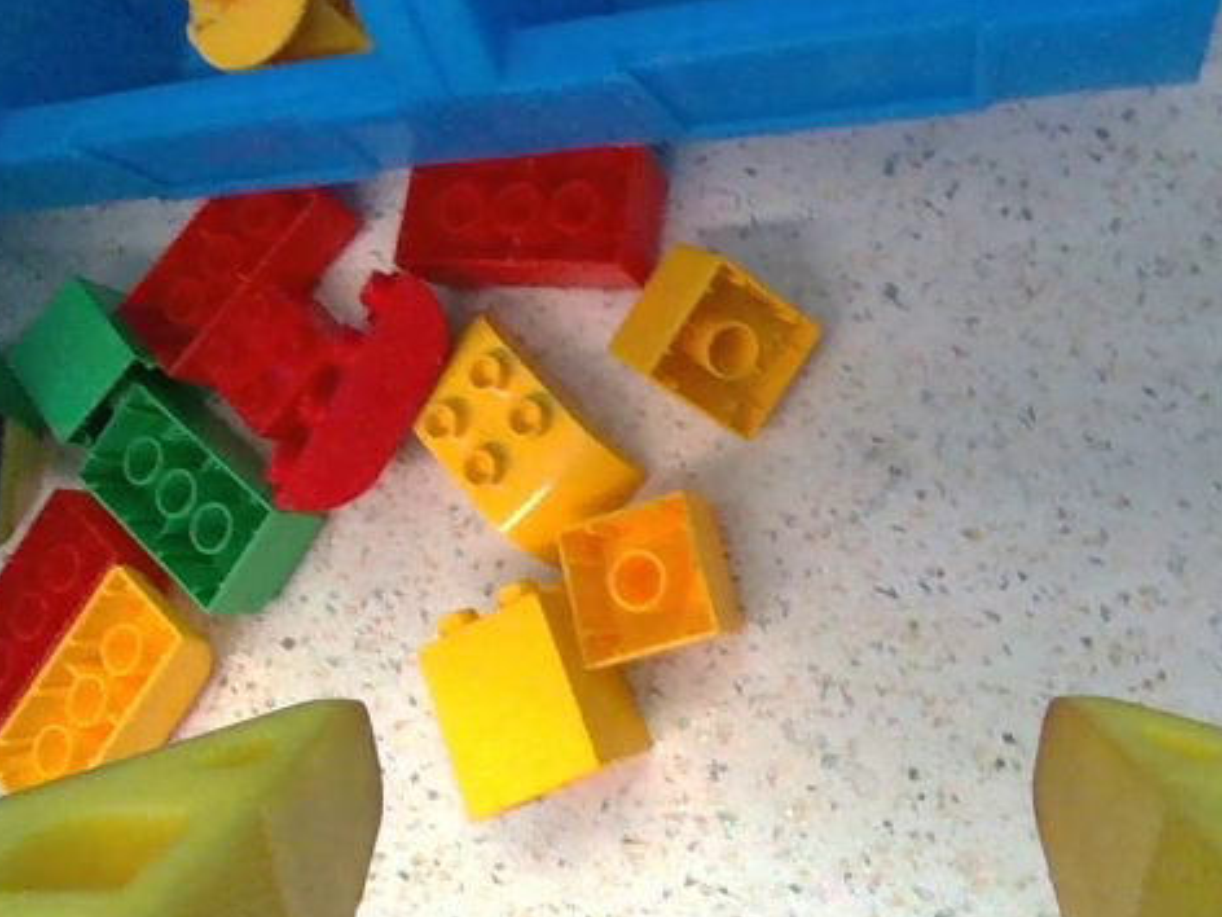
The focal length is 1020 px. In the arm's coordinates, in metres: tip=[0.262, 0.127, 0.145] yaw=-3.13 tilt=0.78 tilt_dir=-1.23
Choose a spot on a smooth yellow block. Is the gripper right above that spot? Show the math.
Smooth yellow block: at (524, 698)
Going straight down, the gripper lands at: (901, 696)
Offset right in the image ≈ -0.073 m
Offset up in the image ≈ 0.001 m
Image right, in the arm's axes = (cos(yaw), sin(yaw)) = (cos(-3.13), sin(-3.13)) = (-1.000, -0.012)
Image up, in the arm's axes = (-sin(yaw), cos(yaw)) = (0.012, -1.000)
Move = offset right × image right + offset up × image up = -0.073 × (-1.000, -0.012) + 0.001 × (0.012, -1.000) = (0.073, 0.000) m
Target = tip + move = (0.262, 0.127) + (0.073, 0.000) = (0.335, 0.127) m
Length of the move = √(0.073² + 0.000²) = 0.073 m
Lined up (within 0.02 m)? 0.073 ≥ 0.02, so no
